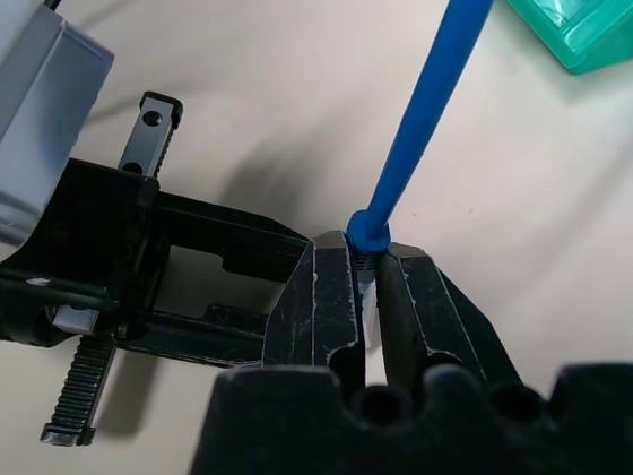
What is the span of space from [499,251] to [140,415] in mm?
132

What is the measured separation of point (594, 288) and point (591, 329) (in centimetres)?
1.5

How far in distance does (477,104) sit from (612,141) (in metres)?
0.055

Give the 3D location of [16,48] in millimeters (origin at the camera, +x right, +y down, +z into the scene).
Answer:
(-51, -32, 77)

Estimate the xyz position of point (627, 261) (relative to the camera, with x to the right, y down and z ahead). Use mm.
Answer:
(110, 9, 154)

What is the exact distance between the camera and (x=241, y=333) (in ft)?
0.440

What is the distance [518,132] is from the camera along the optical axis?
0.177 m

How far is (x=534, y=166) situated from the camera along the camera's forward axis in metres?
0.171

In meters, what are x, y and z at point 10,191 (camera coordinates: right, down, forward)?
(-0.051, -0.008, 0.076)

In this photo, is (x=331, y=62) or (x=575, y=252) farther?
(x=331, y=62)

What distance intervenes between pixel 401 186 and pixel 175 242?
0.095 m

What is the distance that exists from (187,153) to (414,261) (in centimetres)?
12.0

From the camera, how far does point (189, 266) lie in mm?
164

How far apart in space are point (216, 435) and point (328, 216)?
119mm

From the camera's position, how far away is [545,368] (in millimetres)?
140

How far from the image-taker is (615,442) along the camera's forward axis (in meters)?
0.049

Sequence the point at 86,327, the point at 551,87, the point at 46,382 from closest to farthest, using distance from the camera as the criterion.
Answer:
the point at 86,327
the point at 46,382
the point at 551,87

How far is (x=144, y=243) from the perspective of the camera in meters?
0.134

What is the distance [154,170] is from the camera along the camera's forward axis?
0.492 feet

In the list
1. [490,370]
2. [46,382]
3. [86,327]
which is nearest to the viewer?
[490,370]

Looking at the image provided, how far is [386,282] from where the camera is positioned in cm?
9.8

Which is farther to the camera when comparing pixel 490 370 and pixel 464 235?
pixel 464 235

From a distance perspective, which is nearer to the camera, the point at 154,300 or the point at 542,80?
the point at 154,300
